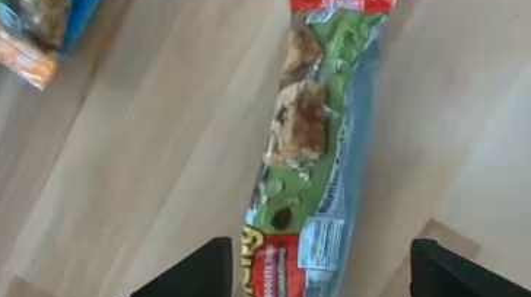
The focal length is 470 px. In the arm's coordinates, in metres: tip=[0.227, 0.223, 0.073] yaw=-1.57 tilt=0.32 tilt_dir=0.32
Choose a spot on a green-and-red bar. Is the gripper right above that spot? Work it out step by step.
Green-and-red bar: at (307, 163)
Going straight down, the gripper lands at: (324, 230)
Gap right in the picture: about -0.005 m
Gap up in the picture: about 0.021 m
Picture right, in the arm's axes = (cos(yaw), sin(yaw)) = (cos(-1.57), sin(-1.57)) = (0.001, -1.000)
Picture up, in the arm's axes = (-sin(yaw), cos(yaw)) = (1.000, 0.001)
Move = gap right * picture right + gap up * picture up = -0.005 * (0.001, -1.000) + 0.021 * (1.000, 0.001) = (0.021, 0.005) m
Target = tip + move = (0.227, 0.223) + (0.021, 0.005) = (0.248, 0.228) m
Length of the move = sqrt(0.021^2 + 0.005^2) = 0.022 m
Lined up (within 0.02 m)? 0.022 >= 0.02, so no
